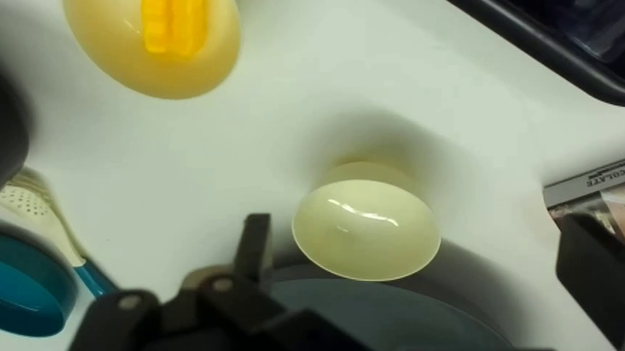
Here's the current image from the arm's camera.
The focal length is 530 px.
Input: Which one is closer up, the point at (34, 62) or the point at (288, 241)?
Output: the point at (34, 62)
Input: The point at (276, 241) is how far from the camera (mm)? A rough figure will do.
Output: roughly 377 mm
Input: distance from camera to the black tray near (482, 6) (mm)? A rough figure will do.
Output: roughly 208 mm
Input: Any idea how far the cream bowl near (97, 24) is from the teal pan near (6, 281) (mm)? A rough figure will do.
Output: roughly 320 mm
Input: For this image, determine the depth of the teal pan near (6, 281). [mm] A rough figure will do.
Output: roughly 468 mm
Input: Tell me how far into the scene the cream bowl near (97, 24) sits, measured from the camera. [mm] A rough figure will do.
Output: roughly 249 mm
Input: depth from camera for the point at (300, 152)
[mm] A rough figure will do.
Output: roughly 317 mm
